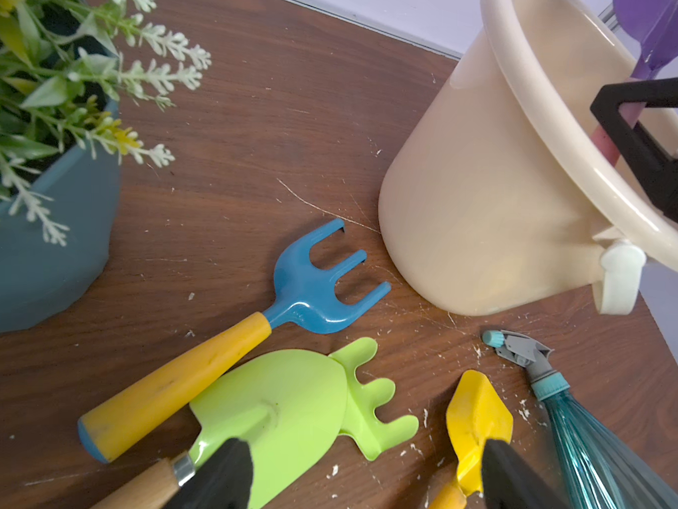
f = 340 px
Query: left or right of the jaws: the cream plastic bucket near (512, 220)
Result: Right.
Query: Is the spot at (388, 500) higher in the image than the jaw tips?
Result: Nope.
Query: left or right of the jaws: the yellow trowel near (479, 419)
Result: Right.
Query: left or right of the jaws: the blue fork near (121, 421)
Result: Left.
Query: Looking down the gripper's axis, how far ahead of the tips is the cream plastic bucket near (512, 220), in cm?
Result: About 12.8 cm.
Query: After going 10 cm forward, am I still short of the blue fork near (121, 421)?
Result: Nope.
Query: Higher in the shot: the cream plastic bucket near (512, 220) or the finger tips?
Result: The cream plastic bucket near (512, 220).
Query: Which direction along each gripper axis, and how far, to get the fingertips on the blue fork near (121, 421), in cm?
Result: 11.9 cm to the left / 5.7 cm down / 5.1 cm forward.
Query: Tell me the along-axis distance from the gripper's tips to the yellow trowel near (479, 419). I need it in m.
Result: About 0.115 m.
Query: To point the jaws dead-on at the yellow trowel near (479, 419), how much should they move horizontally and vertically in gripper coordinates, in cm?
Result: 9.1 cm to the right / 13.7 cm down.
